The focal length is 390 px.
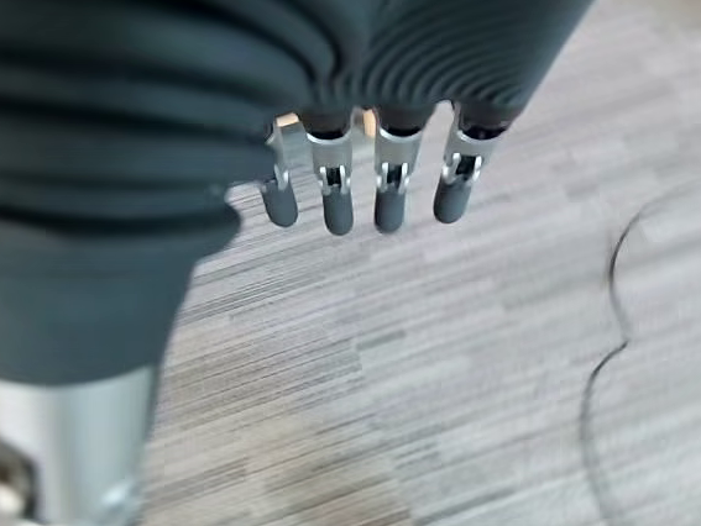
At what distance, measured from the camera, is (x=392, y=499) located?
0.483 metres

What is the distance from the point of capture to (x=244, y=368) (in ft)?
1.900

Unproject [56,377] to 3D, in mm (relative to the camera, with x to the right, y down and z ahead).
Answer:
(-49, 19, 63)

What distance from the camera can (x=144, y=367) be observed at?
7.5 cm

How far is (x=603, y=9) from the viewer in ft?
2.428

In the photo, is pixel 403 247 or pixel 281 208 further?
pixel 403 247

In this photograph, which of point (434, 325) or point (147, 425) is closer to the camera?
point (147, 425)

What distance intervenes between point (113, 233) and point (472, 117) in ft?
0.357

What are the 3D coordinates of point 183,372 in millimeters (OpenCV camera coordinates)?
(-256, 168, 590)

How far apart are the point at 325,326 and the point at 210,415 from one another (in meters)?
0.210

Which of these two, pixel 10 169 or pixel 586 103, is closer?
pixel 10 169

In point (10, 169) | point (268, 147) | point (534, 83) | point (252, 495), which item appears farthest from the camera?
point (252, 495)

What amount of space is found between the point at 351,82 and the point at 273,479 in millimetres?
548

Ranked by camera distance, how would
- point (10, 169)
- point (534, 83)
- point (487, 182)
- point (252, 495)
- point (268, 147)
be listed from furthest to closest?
point (487, 182) → point (252, 495) → point (534, 83) → point (268, 147) → point (10, 169)

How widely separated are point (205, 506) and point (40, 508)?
496mm

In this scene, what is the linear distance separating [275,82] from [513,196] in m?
0.630

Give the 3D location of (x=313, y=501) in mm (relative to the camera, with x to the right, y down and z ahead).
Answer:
(-48, 310, 494)

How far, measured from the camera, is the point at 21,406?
64 mm

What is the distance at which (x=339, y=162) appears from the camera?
184mm

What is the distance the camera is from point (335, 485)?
0.498 meters

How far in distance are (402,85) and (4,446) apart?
0.108m

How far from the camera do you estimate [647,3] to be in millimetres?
730

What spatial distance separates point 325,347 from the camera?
0.571 m
